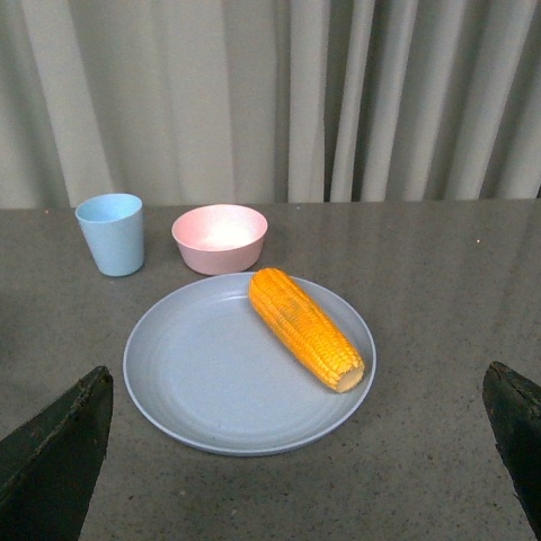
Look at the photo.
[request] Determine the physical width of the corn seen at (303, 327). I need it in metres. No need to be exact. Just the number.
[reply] 0.05
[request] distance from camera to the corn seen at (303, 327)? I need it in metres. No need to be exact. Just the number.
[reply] 0.41
